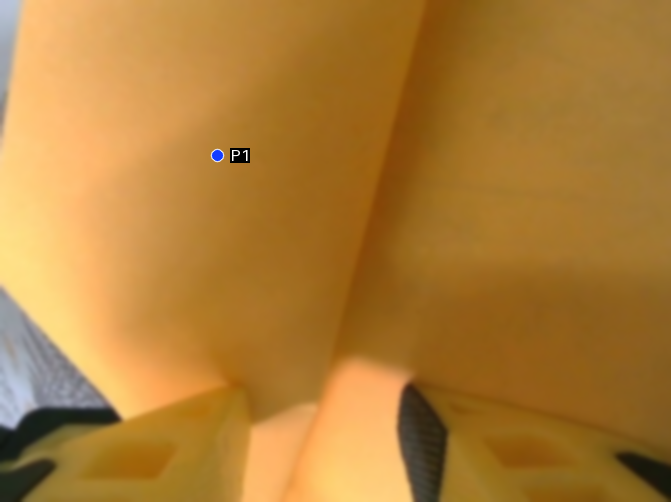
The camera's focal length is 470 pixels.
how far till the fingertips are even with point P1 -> 9 mm
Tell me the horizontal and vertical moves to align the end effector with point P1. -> Left 20 mm, then up 49 mm
